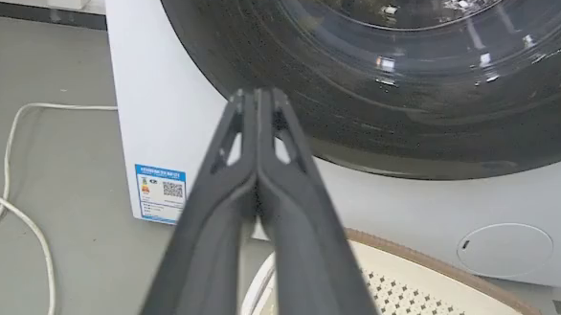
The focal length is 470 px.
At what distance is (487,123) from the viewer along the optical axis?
44.0cm

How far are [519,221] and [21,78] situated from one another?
95.7 centimetres

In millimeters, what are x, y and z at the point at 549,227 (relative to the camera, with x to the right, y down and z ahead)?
(327, 84, 599)

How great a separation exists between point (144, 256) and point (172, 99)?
26.6 centimetres

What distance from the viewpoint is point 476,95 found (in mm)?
439

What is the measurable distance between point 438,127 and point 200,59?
0.783ft

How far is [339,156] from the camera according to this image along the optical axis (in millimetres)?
497

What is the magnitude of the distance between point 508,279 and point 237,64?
49.6cm

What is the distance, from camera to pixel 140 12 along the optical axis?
0.458 meters

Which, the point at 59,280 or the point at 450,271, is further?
the point at 59,280

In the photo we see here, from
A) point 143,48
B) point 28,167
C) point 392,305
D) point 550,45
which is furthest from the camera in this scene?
point 28,167

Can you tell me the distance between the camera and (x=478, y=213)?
1.959 feet

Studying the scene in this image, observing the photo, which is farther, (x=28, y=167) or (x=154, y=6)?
(x=28, y=167)

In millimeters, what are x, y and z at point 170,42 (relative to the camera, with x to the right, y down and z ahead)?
(-117, -120, 481)

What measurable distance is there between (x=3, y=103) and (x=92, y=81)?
175mm

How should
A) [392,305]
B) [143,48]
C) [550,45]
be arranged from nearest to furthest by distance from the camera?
[550,45] < [143,48] < [392,305]

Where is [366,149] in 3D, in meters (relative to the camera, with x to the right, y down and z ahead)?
(0.086, -0.008, 0.482)

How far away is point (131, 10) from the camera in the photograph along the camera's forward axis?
45.8 centimetres

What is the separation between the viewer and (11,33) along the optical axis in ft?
3.615

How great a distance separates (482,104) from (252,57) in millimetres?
220

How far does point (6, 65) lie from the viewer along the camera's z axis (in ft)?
3.295

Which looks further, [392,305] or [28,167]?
[28,167]

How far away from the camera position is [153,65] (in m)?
0.504
